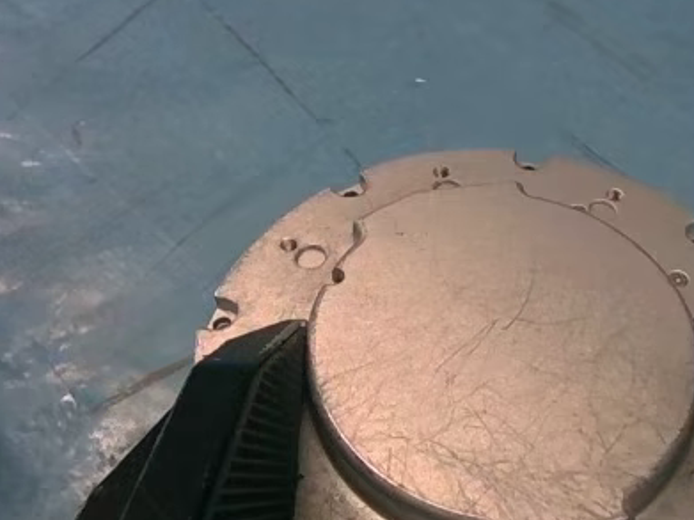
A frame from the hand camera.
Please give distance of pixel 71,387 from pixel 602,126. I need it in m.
About 0.156 meters.
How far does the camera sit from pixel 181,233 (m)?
About 0.182 meters.
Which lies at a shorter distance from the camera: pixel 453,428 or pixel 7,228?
Pixel 453,428.
